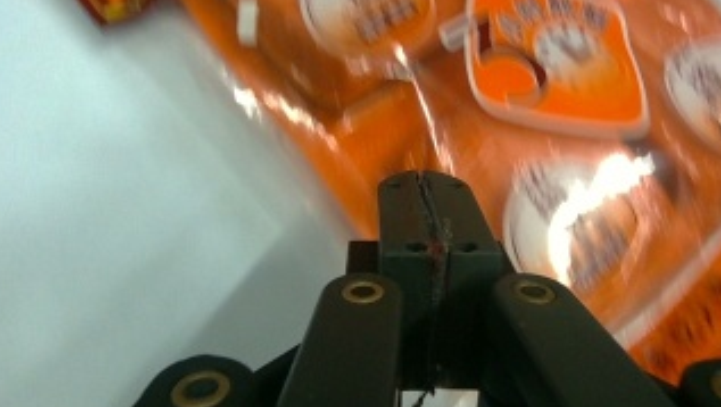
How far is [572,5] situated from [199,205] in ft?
0.42

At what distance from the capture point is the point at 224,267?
0.13 m

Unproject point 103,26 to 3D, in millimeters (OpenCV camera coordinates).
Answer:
(-73, -51, 142)

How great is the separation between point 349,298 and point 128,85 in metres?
0.10

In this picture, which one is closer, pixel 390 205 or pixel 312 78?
pixel 390 205

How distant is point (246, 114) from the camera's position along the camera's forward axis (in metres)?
0.14

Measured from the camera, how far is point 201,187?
0.13 meters

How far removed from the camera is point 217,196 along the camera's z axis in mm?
132

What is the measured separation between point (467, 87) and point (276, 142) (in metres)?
0.06

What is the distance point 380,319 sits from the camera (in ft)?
0.22

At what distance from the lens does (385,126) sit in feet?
0.45

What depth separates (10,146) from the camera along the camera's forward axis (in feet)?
0.42

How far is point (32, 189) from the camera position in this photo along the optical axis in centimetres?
12.7

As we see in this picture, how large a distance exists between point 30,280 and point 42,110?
4.6 centimetres

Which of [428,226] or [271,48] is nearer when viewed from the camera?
[428,226]

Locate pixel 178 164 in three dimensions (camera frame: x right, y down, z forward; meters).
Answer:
(-0.049, -0.010, 0.133)

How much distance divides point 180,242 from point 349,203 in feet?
0.14

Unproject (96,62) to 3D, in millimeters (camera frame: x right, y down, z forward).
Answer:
(-74, -40, 139)

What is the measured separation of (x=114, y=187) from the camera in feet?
0.42

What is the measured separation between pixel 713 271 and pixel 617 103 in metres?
0.06
